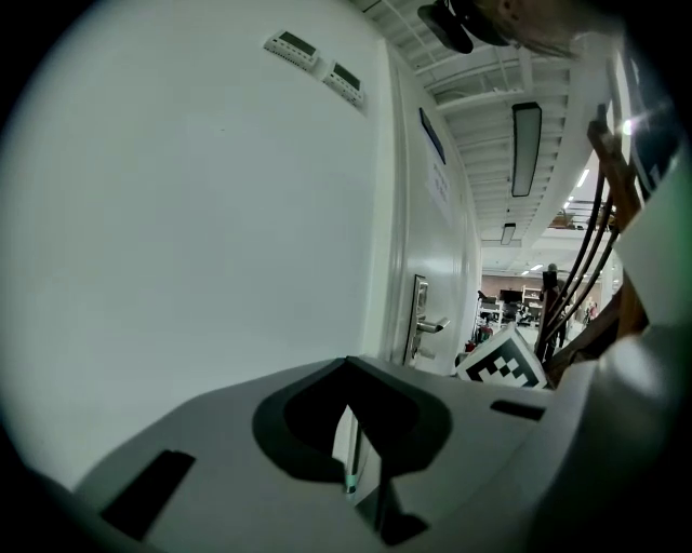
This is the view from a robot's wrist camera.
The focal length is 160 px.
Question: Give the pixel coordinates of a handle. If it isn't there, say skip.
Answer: (x=435, y=325)

